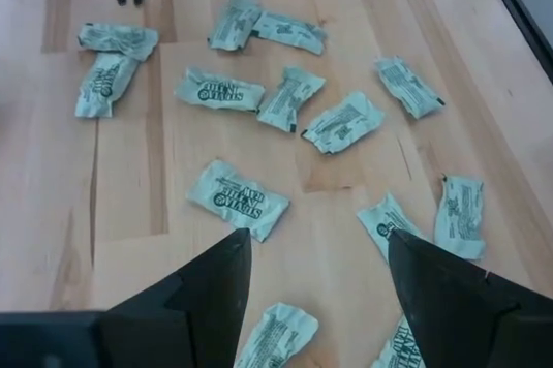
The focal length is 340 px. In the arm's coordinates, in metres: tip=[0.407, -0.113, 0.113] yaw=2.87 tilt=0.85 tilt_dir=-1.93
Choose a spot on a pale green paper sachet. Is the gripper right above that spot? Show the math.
Pale green paper sachet: at (250, 207)
Going straight down, the gripper lands at: (292, 297)
Offset right in the picture ≈ -0.027 m
Offset up in the picture ≈ 0.054 m
Picture right, in the arm's axes = (cos(yaw), sin(yaw)) = (cos(2.87), sin(2.87)) = (-0.963, 0.268)
Picture up, in the arm's axes = (-sin(yaw), cos(yaw)) = (-0.268, -0.963)
Move = offset right × picture right + offset up × picture up = -0.027 × (-0.963, 0.268) + 0.054 × (-0.268, -0.963) = (0.012, -0.059) m
New position = tip + move = (0.407, -0.113) + (0.012, -0.059) = (0.419, -0.172) m
Length of the move = √(0.012² + (-0.059)²) = 0.060 m
Lined up (within 0.02 m)? 0.060 ≥ 0.02, so no
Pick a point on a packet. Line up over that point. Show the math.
Packet: at (301, 84)
Going straight down, the gripper lands at: (292, 297)
Offset right in the picture ≈ 0.005 m
Offset up in the picture ≈ 0.151 m
Picture right, in the arm's axes = (cos(yaw), sin(yaw)) = (cos(2.87), sin(2.87)) = (-0.963, 0.268)
Picture up, in the arm's axes = (-sin(yaw), cos(yaw)) = (-0.268, -0.963)
Move = offset right × picture right + offset up × picture up = 0.005 × (-0.963, 0.268) + 0.151 × (-0.268, -0.963) = (-0.045, -0.144) m
New position = tip + move = (0.407, -0.113) + (-0.045, -0.144) = (0.362, -0.257) m
Length of the move = √((-0.045)² + (-0.144)²) = 0.151 m
Already lined up (within 0.02 m)? 0.151 ≥ 0.02, so no
